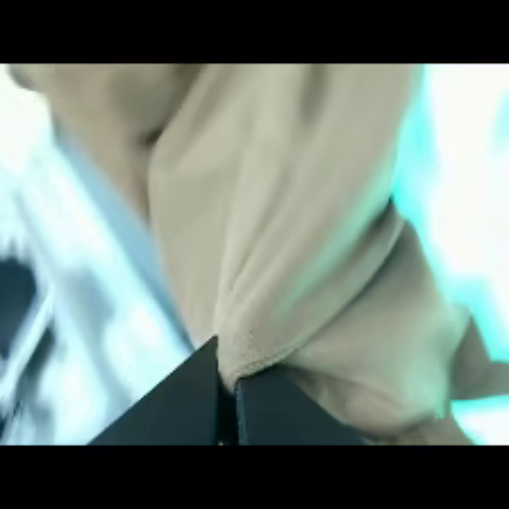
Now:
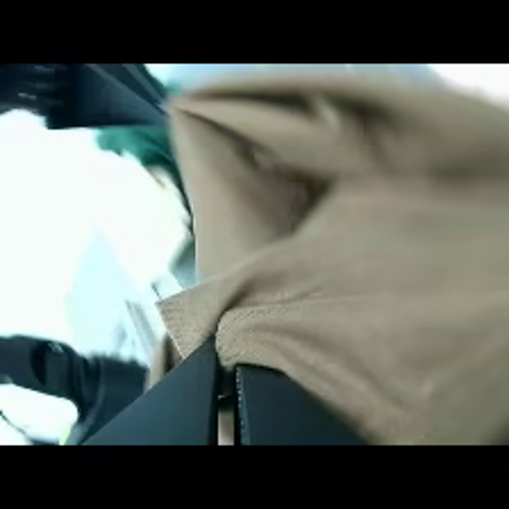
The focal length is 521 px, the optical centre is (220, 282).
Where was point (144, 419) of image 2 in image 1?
on the gripper
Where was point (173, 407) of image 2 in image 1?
on the gripper
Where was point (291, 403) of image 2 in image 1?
on the gripper
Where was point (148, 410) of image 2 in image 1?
on the gripper
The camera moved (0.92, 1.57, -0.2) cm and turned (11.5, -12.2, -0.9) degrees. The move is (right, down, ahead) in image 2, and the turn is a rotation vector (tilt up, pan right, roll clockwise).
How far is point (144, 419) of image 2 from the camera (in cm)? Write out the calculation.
In image 1: it moves with the camera, so can't triangulate
Estimated depth ≈ 13.2 cm
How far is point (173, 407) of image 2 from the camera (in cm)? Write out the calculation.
In image 1: it moves with the camera, so can't triangulate
Estimated depth ≈ 13.8 cm
